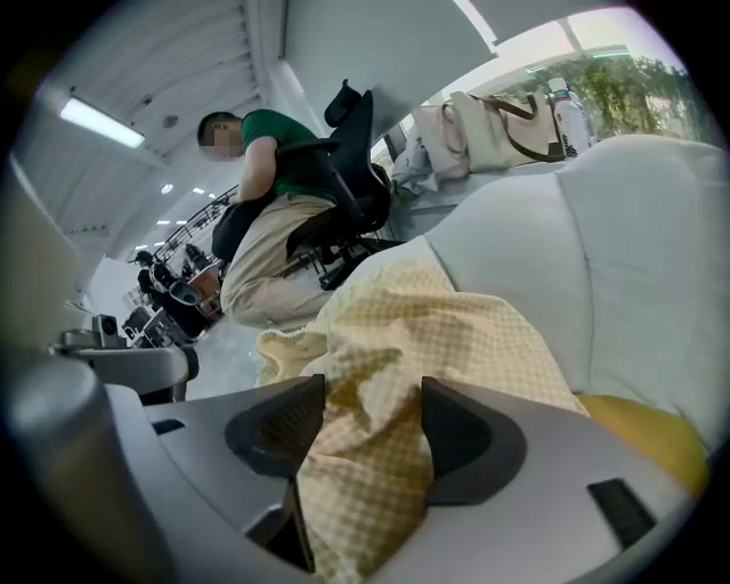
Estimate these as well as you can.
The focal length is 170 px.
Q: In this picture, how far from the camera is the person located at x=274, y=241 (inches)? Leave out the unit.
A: 19.7
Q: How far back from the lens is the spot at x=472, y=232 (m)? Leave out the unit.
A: 0.223
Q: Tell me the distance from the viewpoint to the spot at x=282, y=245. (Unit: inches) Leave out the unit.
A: 20.8
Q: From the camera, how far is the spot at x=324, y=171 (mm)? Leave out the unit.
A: 517
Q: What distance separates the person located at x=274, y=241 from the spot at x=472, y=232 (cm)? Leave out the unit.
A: 54.1
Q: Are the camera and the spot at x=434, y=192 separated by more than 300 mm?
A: yes
